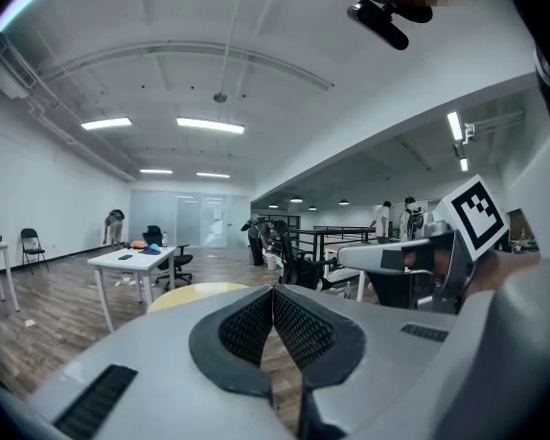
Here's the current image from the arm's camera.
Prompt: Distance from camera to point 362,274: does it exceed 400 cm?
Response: No

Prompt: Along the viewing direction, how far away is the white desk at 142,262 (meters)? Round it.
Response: 0.97 m

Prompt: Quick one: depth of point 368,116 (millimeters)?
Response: 1384 mm

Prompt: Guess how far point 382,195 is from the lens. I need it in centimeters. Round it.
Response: 584 cm

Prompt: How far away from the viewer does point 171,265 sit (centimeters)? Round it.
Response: 164 cm

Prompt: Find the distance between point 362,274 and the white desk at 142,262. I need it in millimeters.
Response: 2518 mm

